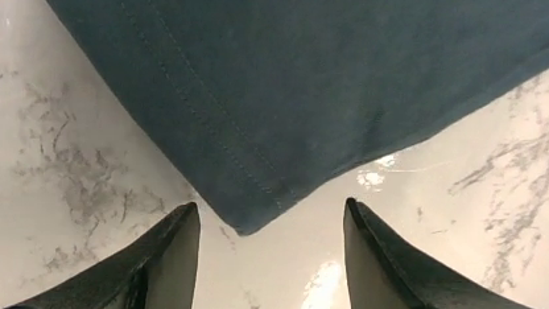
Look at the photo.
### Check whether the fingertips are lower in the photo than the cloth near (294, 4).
Yes.

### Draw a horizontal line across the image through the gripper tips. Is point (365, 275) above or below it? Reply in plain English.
Point (365, 275) appears below the gripper tips in the image.

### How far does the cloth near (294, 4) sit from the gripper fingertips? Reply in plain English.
From the end effector fingertips to the cloth it is 59 mm.

